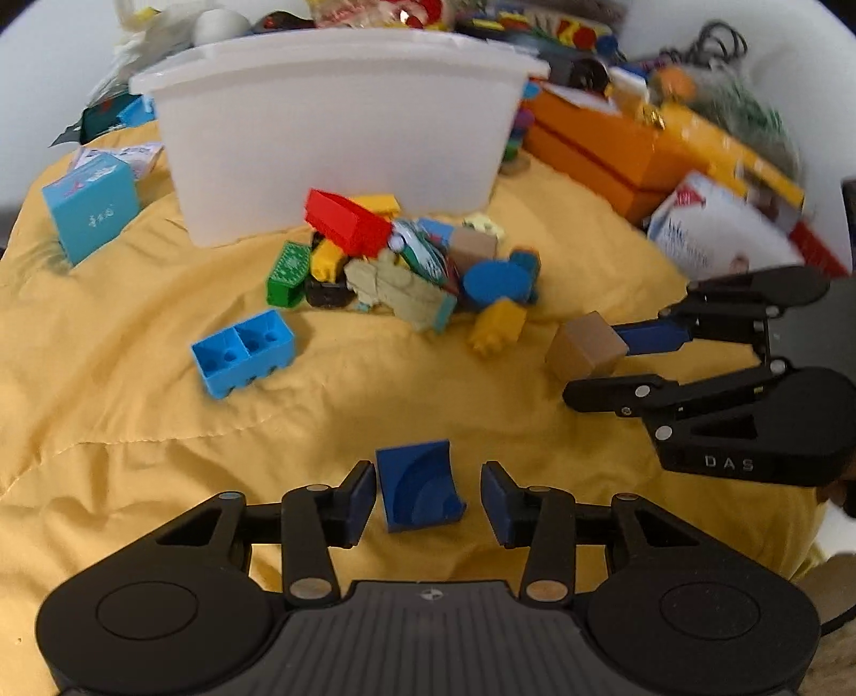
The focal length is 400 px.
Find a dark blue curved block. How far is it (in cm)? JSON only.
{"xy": [420, 490], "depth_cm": 15.0}
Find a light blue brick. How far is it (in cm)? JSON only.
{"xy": [243, 350], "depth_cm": 17.9}
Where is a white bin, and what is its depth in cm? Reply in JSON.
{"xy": [331, 139], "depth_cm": 21.7}
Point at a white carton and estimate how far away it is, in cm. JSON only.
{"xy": [717, 235], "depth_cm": 26.1}
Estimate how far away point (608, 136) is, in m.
0.323
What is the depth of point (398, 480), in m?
0.150
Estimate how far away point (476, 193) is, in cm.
29.3
